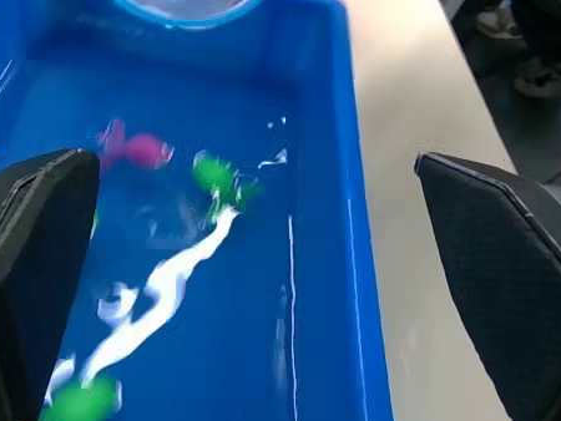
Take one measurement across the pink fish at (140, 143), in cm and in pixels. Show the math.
True span ≈ 2.9 cm
Endpoints: (100, 146), (162, 142)
Span in pixels = √((162 - 100)² + (146 - 142)²) = 62 px
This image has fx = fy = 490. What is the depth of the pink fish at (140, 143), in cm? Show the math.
Distance = focal length × true span / span in pixels = 490 × 2.9 / 62 = 22.9 cm
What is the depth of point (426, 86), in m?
0.368
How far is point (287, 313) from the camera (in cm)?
19.3
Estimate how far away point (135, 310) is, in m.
0.182
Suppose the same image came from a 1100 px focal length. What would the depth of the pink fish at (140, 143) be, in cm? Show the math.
Distance = focal length × true span / span in pixels = 1100 × 2.9 / 62 = 51.5 cm
